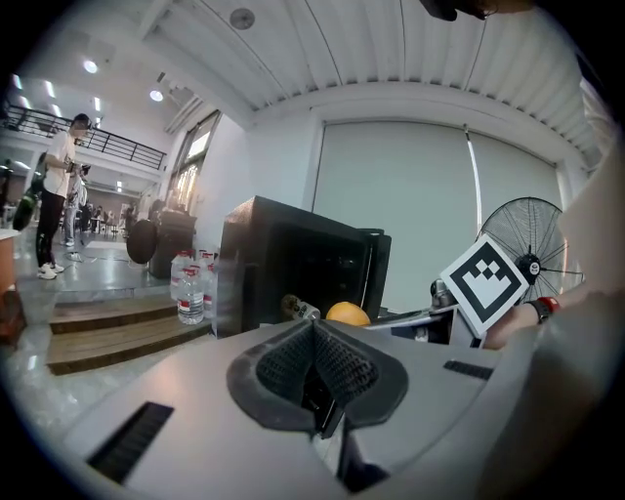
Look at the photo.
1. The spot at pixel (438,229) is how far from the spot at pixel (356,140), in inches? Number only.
56.6
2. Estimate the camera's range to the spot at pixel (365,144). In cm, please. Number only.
156.3
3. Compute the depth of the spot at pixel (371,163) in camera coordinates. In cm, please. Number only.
153.5
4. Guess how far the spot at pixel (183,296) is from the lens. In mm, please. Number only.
1127
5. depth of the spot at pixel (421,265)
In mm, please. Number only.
1310
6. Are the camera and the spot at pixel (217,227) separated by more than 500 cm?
No
